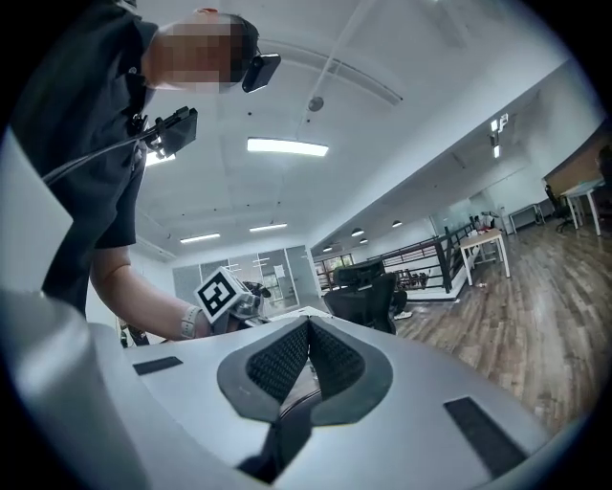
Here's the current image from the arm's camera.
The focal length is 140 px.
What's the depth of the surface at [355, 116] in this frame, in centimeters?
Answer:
It's 215.6 cm away.
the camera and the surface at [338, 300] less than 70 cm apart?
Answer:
no
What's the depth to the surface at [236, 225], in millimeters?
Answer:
5151 mm or so.
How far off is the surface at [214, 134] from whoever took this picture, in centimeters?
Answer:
Approximately 187.4 cm.
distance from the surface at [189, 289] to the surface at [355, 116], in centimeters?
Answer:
Around 666.3 cm.
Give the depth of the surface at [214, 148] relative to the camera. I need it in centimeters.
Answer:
About 214.0 cm.
